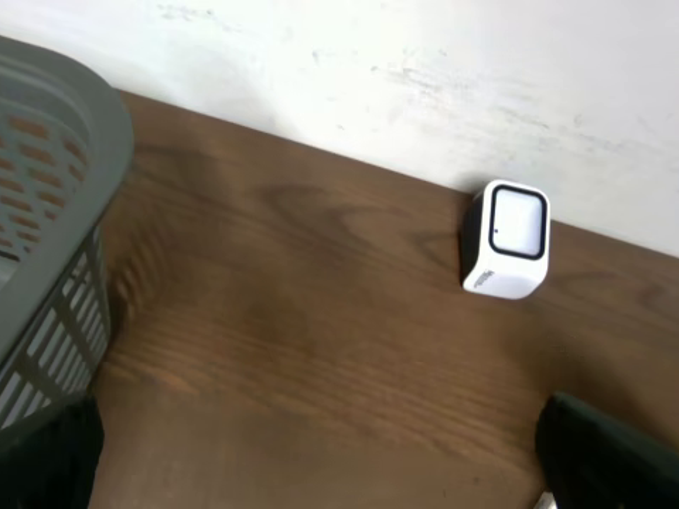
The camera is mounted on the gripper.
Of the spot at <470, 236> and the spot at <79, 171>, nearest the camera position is the spot at <79, 171>.
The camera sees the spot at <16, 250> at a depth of 426 millimeters.
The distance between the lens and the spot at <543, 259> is 546 millimeters.
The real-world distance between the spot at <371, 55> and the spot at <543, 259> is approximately 305 millimeters.
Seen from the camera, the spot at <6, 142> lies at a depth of 305 millimeters.
